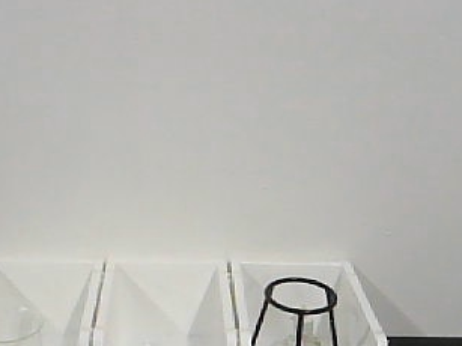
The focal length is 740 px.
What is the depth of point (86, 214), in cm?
93.6
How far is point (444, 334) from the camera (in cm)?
100.1
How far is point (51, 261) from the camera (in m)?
0.952
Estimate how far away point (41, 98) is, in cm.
87.2
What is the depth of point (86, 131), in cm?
89.2
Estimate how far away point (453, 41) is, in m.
0.847
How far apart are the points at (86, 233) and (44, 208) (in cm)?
6.2
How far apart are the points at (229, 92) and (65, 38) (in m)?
0.198
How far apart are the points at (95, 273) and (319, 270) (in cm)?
28.5
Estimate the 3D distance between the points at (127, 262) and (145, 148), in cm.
15.1
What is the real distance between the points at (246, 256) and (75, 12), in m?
0.360
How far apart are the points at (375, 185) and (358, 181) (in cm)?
2.2
